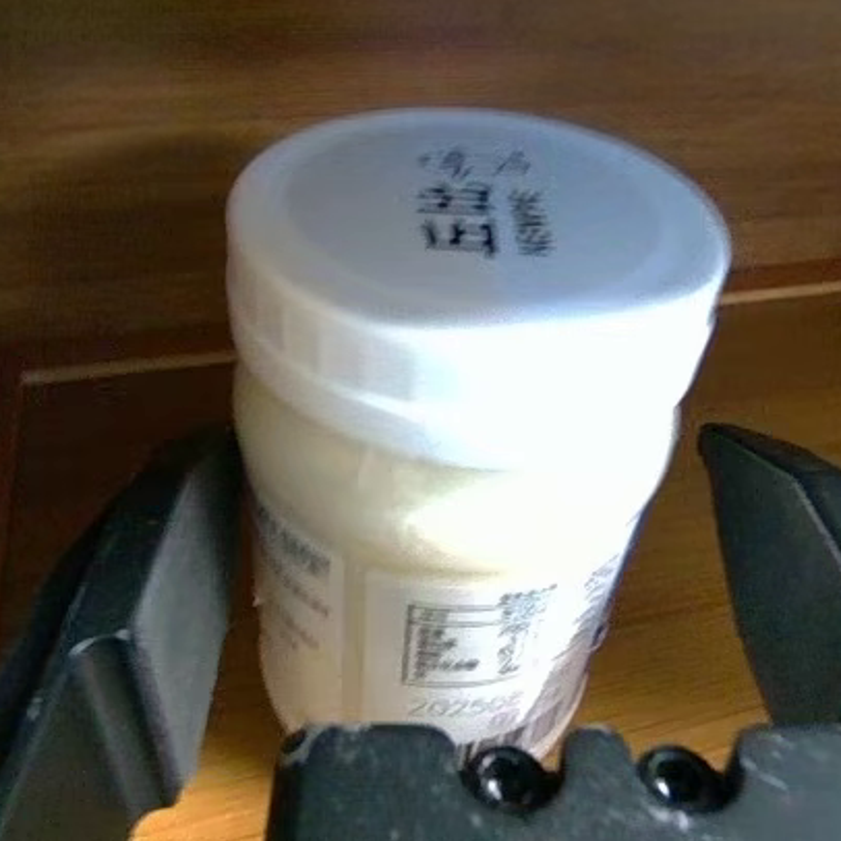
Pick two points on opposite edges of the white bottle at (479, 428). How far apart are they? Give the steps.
Actual span ~ 4.9 cm
Edge pixels: (236, 404), (669, 447)
Apparent span = sqrt((669 - 236)**2 + (447 - 404)**2) = 435 px
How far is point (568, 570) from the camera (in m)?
0.09
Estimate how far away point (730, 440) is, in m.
0.10
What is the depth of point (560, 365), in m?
0.07
